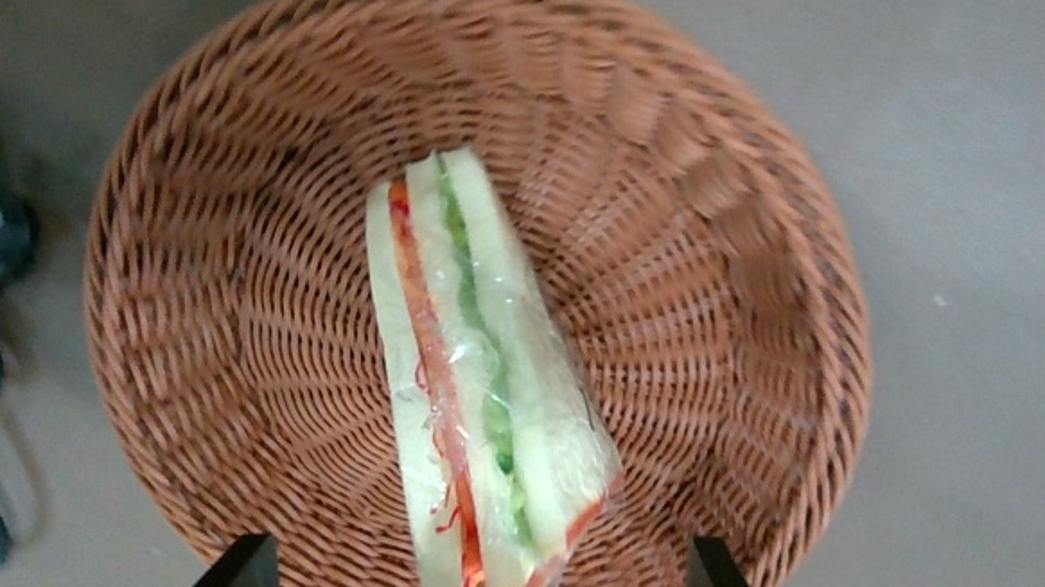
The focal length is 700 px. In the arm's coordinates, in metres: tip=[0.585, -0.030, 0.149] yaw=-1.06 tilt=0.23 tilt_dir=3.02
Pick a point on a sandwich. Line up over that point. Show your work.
Sandwich: at (478, 406)
Where the gripper would land: (513, 464)
Offset right in the picture ≈ -0.012 m
Offset up in the picture ≈ 0.011 m
Picture right, in the arm's axes = (cos(yaw), sin(yaw)) = (cos(-1.06), sin(-1.06)) = (0.489, -0.872)
Picture up, in the arm's axes = (-sin(yaw), cos(yaw)) = (0.872, 0.489)
Move = offset right · picture right + offset up · picture up = -0.012 · (0.489, -0.872) + 0.011 · (0.872, 0.489) = (0.004, 0.016) m
New position = tip + move = (0.585, -0.030) + (0.004, 0.016) = (0.589, -0.014) m
Length of the move = √(0.004² + 0.016²) = 0.016 m
Lined up already (within 0.02 m)? 0.016 < 0.02, so yes
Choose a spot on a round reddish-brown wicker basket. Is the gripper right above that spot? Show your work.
Round reddish-brown wicker basket: at (715, 203)
Where the gripper would land: (513, 464)
Offset right in the picture ≈ 0.060 m
Offset up in the picture ≈ 0.059 m
Picture right, in the arm's axes = (cos(yaw), sin(yaw)) = (cos(-1.06), sin(-1.06)) = (0.489, -0.872)
Picture up, in the arm's axes = (-sin(yaw), cos(yaw)) = (0.872, 0.489)
Move = offset right · picture right + offset up · picture up = 0.060 · (0.489, -0.872) + 0.059 · (0.872, 0.489) = (0.081, -0.023) m
New position = tip + move = (0.585, -0.030) + (0.081, -0.023) = (0.666, -0.053) m
Length of the move = √(0.081² + (-0.023)²) = 0.084 m
Lined up (within 0.02 m)? 0.084 ≥ 0.02, so no
